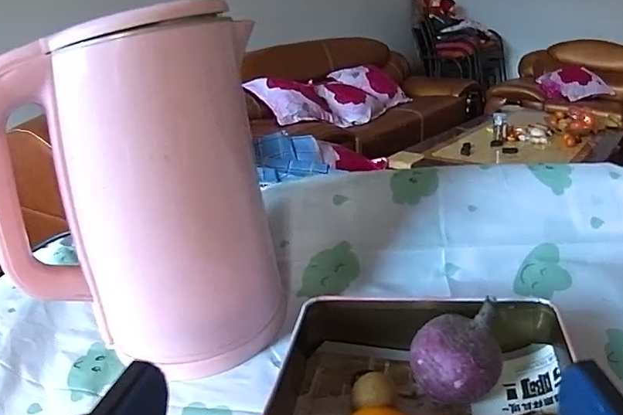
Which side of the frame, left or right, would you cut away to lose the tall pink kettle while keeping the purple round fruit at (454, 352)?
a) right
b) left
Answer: b) left
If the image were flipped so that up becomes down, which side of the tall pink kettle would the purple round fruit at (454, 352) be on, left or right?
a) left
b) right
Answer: b) right
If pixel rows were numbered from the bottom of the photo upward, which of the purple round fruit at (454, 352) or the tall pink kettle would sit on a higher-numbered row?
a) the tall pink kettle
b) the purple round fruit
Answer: a) the tall pink kettle
